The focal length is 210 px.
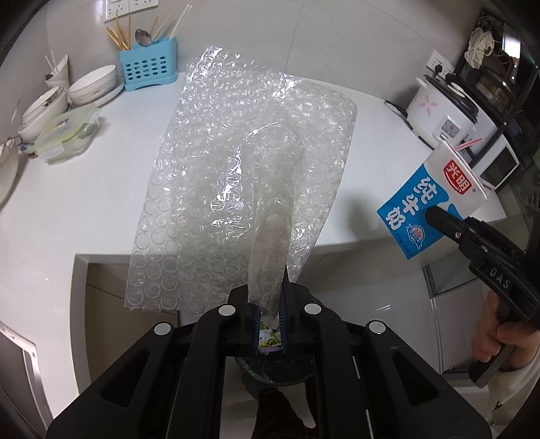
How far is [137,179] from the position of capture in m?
0.258

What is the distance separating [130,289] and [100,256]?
144 millimetres

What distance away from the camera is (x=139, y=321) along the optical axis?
1.506 feet

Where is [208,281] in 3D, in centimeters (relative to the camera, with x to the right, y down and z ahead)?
(-3.9, 3.9, 12.9)

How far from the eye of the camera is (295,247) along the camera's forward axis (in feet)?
0.444

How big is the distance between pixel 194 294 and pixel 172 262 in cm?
2.7

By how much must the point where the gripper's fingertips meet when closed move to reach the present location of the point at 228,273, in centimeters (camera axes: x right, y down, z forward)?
(-2.6, -0.1, 0.0)

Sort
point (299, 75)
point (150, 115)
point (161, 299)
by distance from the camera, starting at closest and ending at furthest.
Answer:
point (161, 299) → point (150, 115) → point (299, 75)

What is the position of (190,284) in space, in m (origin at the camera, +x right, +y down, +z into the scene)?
(-0.052, 0.041, 0.127)

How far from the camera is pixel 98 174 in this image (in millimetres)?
251

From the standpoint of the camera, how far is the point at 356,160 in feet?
1.176

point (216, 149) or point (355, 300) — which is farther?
point (355, 300)

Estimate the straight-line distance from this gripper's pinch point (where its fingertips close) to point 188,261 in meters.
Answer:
0.054

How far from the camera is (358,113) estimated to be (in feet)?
1.591

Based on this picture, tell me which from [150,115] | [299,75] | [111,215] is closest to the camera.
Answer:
[111,215]

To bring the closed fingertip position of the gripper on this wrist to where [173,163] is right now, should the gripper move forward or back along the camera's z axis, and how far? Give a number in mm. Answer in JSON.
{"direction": "forward", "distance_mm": 26}

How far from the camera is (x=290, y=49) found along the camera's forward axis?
0.453 meters

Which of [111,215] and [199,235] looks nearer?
[199,235]

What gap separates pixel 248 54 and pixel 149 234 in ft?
1.945

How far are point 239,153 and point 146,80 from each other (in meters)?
0.520

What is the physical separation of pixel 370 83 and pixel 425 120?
0.236m

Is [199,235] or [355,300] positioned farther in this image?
[355,300]

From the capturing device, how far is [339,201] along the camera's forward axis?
296mm

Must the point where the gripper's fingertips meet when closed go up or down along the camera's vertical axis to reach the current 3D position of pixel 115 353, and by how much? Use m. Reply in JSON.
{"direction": "down", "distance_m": 0.252}

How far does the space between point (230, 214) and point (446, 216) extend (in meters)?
0.164

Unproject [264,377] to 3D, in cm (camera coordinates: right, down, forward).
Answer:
(-1.0, 39.4, 42.1)

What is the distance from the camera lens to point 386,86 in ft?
1.811
